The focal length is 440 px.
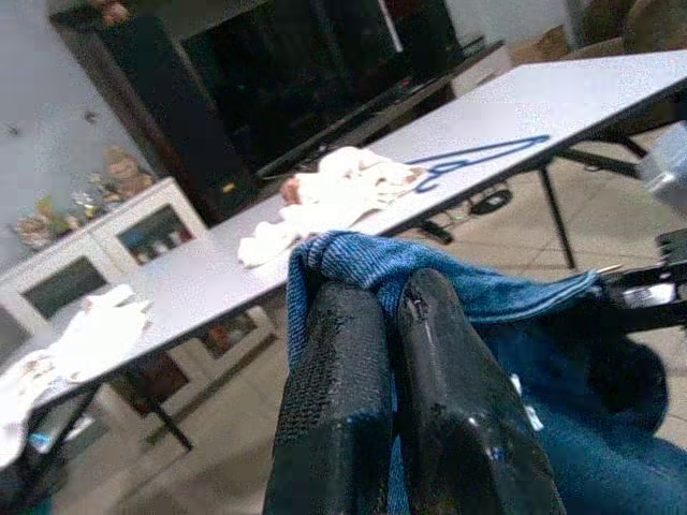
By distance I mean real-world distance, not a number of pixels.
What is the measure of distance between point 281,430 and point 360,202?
0.773 m

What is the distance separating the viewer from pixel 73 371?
779mm

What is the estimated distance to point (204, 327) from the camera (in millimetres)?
733

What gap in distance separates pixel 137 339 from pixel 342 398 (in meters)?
0.858

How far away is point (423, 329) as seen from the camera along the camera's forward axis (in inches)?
2.83

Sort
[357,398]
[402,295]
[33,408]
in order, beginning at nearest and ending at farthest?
[357,398]
[402,295]
[33,408]

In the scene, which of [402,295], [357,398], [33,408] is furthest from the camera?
[33,408]

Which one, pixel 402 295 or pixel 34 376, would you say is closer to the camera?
pixel 402 295

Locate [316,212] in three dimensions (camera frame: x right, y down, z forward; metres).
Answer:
(-0.058, -0.081, 0.847)

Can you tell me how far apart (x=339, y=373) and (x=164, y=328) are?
81.0 cm

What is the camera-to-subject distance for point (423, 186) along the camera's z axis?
796mm

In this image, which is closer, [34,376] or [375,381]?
[375,381]

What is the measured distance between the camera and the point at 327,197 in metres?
0.883

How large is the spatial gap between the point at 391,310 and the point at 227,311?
679 millimetres

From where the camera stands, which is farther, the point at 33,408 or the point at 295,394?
the point at 33,408

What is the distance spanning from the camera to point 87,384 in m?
0.751

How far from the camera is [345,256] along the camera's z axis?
8.1 centimetres

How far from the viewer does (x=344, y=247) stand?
0.082 metres

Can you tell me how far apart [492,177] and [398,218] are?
16.1 cm

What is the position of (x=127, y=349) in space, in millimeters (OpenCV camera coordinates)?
(-397, 172, 791)

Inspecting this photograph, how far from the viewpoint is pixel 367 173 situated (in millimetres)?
942

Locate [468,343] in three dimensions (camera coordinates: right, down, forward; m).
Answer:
(0.019, 0.014, 0.068)

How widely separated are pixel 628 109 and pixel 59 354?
3.676 feet
